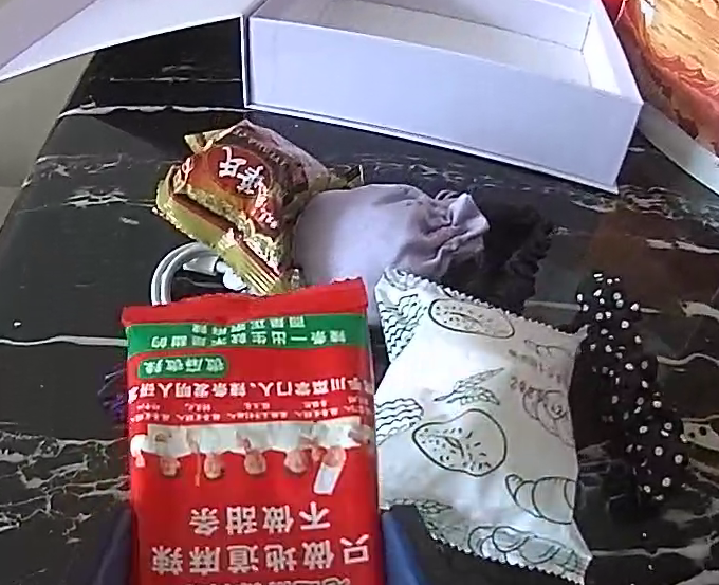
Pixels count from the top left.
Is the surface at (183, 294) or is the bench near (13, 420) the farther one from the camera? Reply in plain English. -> The surface at (183, 294) is further away.
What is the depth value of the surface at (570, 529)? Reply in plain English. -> Around 175 millimetres.
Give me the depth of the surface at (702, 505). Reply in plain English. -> Estimated at 220 millimetres.
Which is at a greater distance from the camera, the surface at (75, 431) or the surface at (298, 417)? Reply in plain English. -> the surface at (75, 431)
